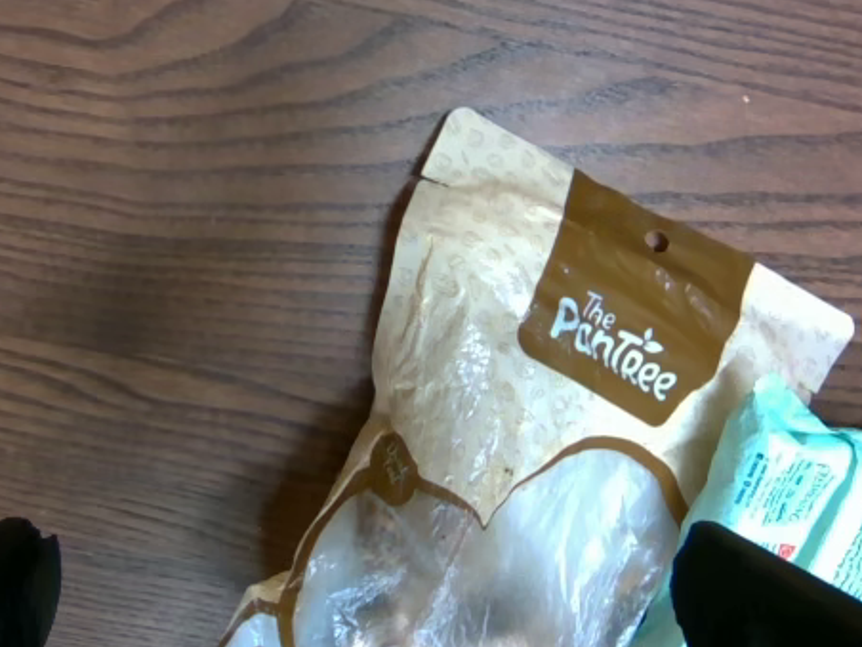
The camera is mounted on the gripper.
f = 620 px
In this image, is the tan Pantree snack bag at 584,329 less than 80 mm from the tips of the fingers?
No

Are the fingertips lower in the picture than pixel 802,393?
Yes

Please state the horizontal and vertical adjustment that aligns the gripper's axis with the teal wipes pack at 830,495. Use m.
0.145 m to the right, 0.050 m down

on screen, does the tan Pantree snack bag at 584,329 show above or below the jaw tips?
Above

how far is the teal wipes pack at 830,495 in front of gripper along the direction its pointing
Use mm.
72 mm

